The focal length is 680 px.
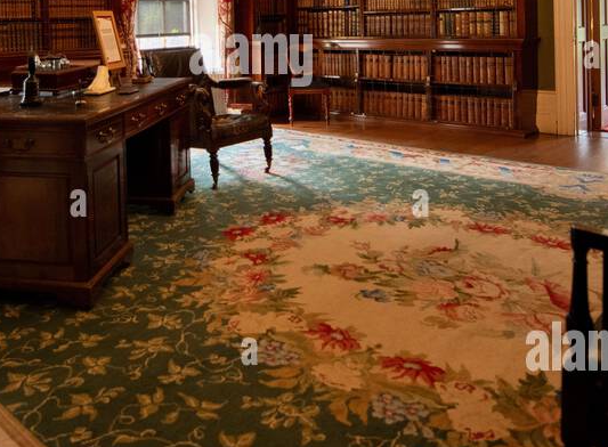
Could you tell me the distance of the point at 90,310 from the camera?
9.64 ft

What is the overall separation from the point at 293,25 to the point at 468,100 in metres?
2.70

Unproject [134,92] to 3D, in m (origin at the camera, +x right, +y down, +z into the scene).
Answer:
(-0.95, -0.74, 3.68)

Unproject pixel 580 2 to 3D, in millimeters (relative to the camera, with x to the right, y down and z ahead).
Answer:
(2813, -2282, 6915)

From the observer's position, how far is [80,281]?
2917 millimetres

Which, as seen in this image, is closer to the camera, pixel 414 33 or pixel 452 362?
pixel 452 362

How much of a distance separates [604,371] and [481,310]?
132 centimetres

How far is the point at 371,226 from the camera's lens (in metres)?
4.16

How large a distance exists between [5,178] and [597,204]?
3580mm

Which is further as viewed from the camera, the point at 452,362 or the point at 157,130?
the point at 157,130

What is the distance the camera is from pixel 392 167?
572 cm

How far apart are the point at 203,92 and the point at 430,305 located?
248cm

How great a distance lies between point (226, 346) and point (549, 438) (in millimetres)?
1136

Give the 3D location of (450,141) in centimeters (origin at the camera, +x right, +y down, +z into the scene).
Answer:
(144, -85, 686)

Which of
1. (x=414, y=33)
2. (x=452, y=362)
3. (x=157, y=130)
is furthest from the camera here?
(x=414, y=33)

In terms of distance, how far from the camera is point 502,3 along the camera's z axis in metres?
7.12

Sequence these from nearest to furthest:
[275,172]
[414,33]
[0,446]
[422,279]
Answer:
[0,446] < [422,279] < [275,172] < [414,33]

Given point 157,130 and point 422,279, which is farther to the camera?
point 157,130

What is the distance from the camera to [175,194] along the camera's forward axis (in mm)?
4418

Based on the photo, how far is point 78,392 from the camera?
91.9 inches

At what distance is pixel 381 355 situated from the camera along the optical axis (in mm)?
2626

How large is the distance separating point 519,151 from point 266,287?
3907 mm

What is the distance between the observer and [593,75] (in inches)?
294
